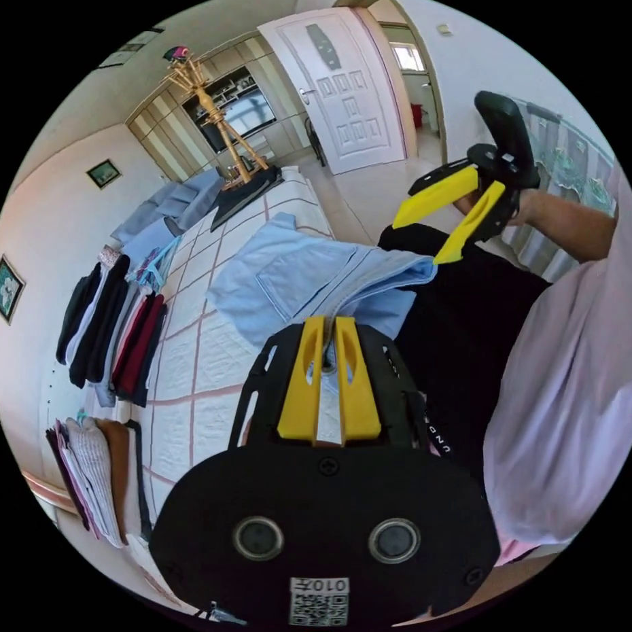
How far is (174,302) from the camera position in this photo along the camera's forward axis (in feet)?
2.078

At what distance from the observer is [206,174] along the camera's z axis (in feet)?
9.599

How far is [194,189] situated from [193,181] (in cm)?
21.2

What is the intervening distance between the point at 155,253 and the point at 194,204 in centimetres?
200.3

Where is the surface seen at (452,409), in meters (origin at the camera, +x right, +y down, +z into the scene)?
(0.225, 0.152, 0.240)

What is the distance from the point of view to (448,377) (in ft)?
0.860

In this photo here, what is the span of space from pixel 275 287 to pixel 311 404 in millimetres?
316

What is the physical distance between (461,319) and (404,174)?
2.346m

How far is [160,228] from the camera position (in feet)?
5.582

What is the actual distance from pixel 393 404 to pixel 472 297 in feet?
1.170

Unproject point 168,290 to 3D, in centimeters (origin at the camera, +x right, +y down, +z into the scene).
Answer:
(-68.4, -12.2, 72.6)

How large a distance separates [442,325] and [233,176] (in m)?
3.335

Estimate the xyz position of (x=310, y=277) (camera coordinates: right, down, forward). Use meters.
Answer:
(-0.011, -0.075, 0.366)

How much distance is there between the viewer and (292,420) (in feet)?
0.213

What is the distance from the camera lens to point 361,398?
7.2 cm

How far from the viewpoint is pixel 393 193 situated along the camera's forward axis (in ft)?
5.234

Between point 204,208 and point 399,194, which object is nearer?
point 399,194

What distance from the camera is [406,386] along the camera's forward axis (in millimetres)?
74

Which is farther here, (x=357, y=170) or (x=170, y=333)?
(x=357, y=170)

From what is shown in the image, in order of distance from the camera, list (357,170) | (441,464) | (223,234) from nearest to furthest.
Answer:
(441,464), (223,234), (357,170)

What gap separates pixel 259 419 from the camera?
6.4 centimetres

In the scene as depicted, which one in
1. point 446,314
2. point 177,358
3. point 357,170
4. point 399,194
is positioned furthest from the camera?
point 357,170
